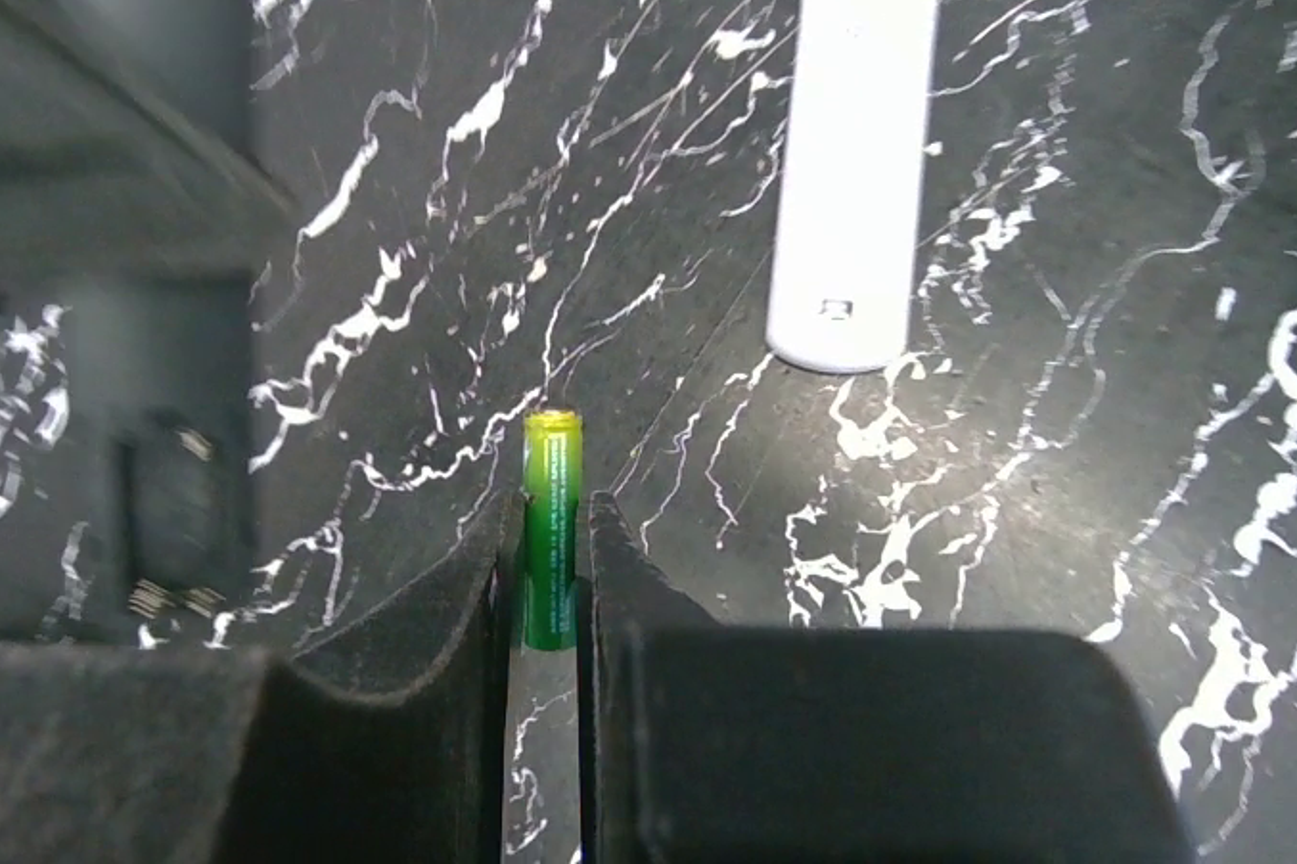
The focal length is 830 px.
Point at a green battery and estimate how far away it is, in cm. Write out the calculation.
Pixel: (554, 516)
Edge pixels: (550, 650), (553, 409)
Span in pixels = √((553 - 550)² + (650 - 409)²) = 241 px
Physical span ≈ 4.2 cm
Distance from the camera = focal length · physical span / span in pixels = 830 · 4.2 / 241 = 14.5 cm
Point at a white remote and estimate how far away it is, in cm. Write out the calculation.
Pixel: (855, 158)
Edge pixels: (783, 154), (925, 167)
Span in pixels = √((925 - 783)² + (167 - 154)²) = 143 px
Physical span ≈ 4.6 cm
Distance from the camera = focal length · physical span / span in pixels = 830 · 4.6 / 143 = 26.7 cm
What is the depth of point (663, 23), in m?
0.312
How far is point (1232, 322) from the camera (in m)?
0.258
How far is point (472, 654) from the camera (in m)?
0.078
